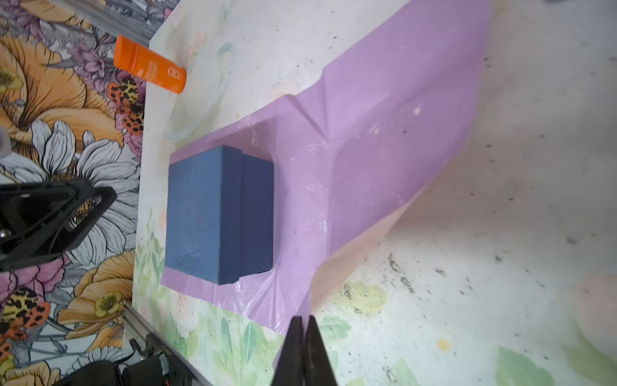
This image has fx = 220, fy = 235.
Query: The orange cylindrical bottle is how far from the camera?
Result: 38.7 cm
Query: How broad is the orange cylindrical bottle?
Result: 5.2 cm
